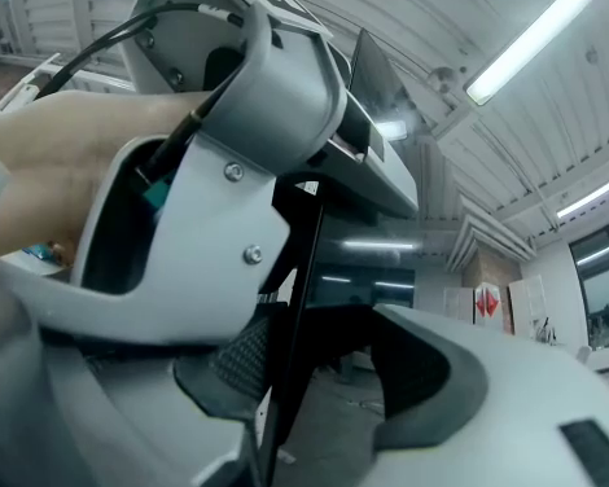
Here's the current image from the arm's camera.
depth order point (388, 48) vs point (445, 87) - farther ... point (388, 48)
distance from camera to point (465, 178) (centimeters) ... 182
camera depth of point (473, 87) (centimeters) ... 70
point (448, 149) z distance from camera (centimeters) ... 156
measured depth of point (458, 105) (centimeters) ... 110
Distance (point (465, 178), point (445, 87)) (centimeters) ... 151
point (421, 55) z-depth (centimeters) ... 87
